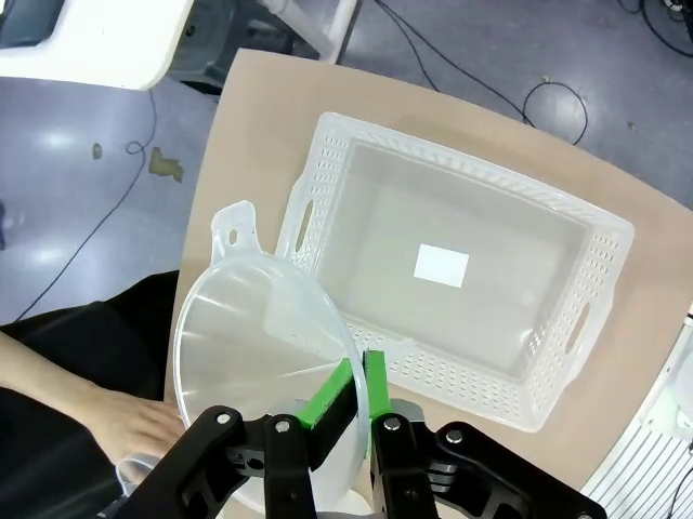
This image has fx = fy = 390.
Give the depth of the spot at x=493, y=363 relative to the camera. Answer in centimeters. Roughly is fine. 40 centimeters.
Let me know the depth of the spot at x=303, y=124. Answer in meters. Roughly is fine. 0.40 meters.
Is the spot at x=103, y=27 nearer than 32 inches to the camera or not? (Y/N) Y.
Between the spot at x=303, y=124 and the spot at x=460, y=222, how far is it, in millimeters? 195 millimeters.
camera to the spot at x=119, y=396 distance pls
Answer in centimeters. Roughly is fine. 40 centimeters.
